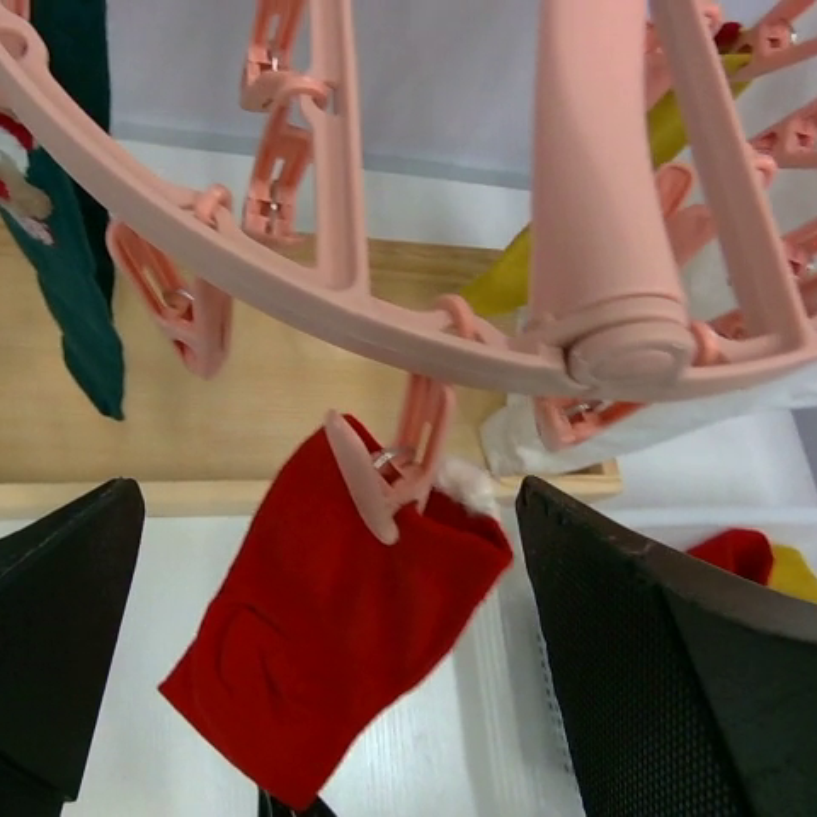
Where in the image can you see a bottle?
Not visible

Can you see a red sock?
Yes

